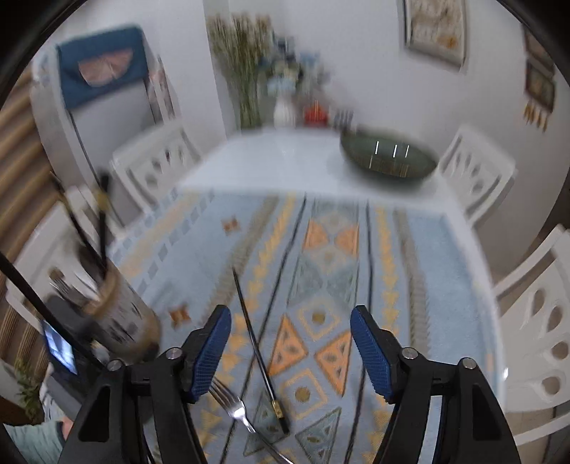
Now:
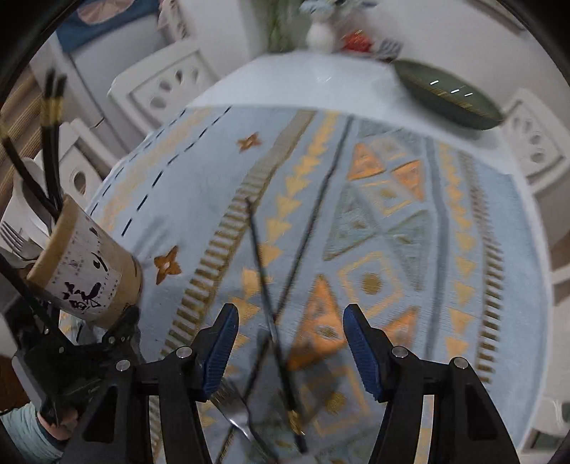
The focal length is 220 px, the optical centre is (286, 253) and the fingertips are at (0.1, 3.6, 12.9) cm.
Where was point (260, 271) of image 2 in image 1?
[246, 315]
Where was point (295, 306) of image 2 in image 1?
[270, 335]
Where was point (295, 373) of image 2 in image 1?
[273, 376]
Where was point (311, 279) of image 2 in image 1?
[280, 318]
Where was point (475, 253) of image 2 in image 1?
[400, 287]
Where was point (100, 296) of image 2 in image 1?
[135, 334]
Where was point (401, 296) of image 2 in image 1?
[339, 323]
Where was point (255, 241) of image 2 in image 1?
[241, 297]
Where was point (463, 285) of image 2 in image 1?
[388, 311]
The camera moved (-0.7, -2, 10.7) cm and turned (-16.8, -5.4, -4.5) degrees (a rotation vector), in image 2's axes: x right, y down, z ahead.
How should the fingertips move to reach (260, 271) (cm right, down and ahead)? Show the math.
Same point in image 1: (246, 315)
Lens distortion: too large to triangulate
Estimated depth ≈ 18.9 cm
Right of the camera = (x - centre x) * depth / focal length = (260 - 286) * 18.9 / 220 = -2.2 cm
Down from the camera = (y - centre y) * depth / focal length = (271 - 253) * 18.9 / 220 = 1.5 cm
Offset = (right, down, depth) - fingertips = (-2.2, 1.5, 18.9) - (0.1, 3.6, 12.9) = (-2.3, -2.1, 6.0) cm
Between the fingers? no
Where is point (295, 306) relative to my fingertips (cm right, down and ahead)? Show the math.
Same point in image 1: (270, 335)
Lens distortion: too large to triangulate
Estimated depth ≈ 17.3 cm
Right of the camera = (x - centre x) * depth / focal length = (295 - 286) * 17.3 / 220 = 0.7 cm
Down from the camera = (y - centre y) * depth / focal length = (306 - 253) * 17.3 / 220 = 4.2 cm
Offset = (right, down, depth) - fingertips = (0.7, 4.2, 17.3) - (0.1, 3.6, 12.9) = (0.6, 0.6, 4.4) cm
Between the fingers? no
